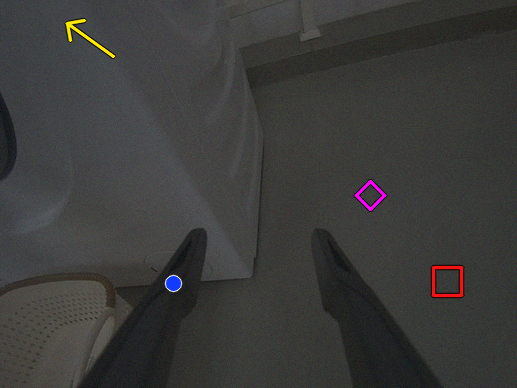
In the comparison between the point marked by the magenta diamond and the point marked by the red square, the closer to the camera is the point marked by the red square.
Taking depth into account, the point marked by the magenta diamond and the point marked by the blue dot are 0.48 metres apart.
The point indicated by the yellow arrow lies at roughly 0.16 metres from the camera.
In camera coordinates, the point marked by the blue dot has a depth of 0.07 metres.
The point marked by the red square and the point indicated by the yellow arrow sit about 0.50 metres from each other.
